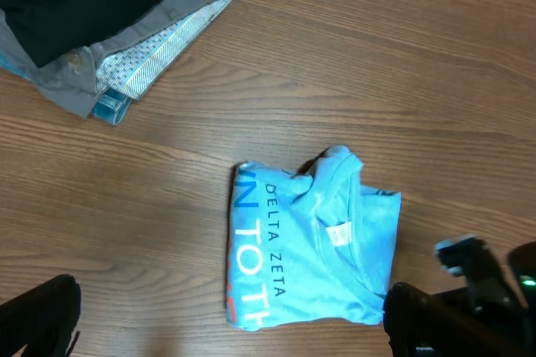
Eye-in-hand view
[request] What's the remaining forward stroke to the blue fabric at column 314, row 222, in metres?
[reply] I'd say 0.276 m.
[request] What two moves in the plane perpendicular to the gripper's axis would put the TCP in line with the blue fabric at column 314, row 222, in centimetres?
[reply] The alignment correction needed for the blue fabric at column 314, row 222 in the tool frame is 10.2 cm to the right and 15.9 cm down.
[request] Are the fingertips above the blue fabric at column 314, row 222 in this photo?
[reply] No.
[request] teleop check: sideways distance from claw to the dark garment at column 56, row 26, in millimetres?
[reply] It's 159 mm to the left.
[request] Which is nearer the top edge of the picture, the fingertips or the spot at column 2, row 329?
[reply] The fingertips are nearer the top of the picture than the spot at column 2, row 329.
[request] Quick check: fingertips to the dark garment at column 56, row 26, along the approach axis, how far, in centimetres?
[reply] 24.3 cm along the approach axis.
